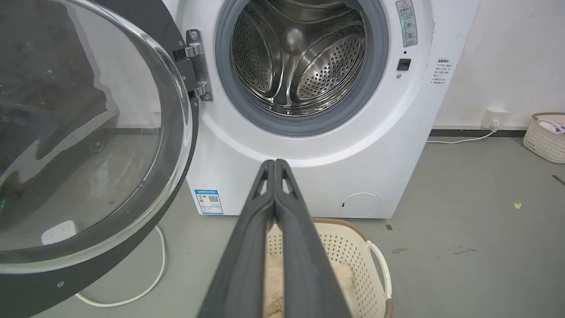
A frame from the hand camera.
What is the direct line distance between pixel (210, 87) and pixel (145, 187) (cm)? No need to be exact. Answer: 24
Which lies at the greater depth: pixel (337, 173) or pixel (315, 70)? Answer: pixel (315, 70)
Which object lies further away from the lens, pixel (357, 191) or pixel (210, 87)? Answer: pixel (357, 191)
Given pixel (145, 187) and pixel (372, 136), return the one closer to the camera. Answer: pixel (145, 187)
